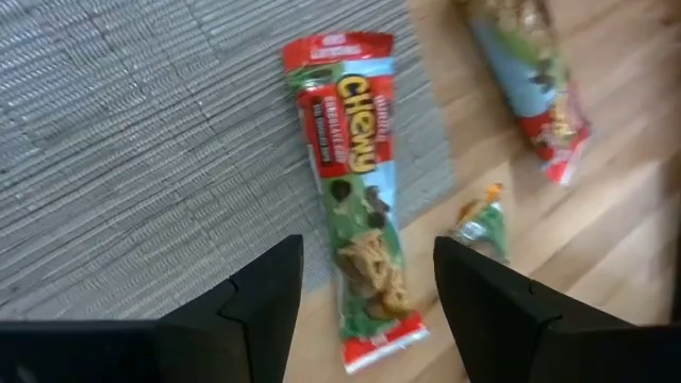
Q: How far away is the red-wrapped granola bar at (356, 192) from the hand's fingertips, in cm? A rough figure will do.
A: It's 2 centimeters.
